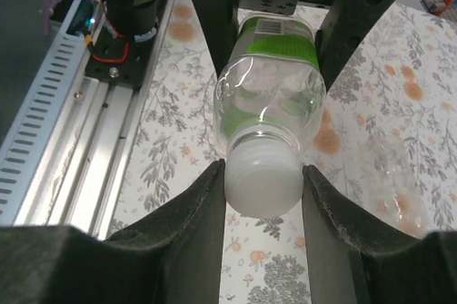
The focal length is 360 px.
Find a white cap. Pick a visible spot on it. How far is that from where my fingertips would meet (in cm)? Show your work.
Where the fingertips would meet: pixel (265, 172), depth ≈ 14.9 cm
White cap: pixel (263, 189), depth ≈ 14.2 cm
Forward = object depth − fingertip depth = 14.2 − 14.9 = -0.7 cm
Right of the fingertips ≈ -0.1 cm
Down from the fingertips ≈ 0.6 cm
Straight-line distance = √(forward² + right² + down²) = √((-0.7)² + (-0.1)² + 0.6²) = 0.9 cm
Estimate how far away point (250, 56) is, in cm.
17.6
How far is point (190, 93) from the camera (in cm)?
48.6
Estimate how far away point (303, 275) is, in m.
0.418
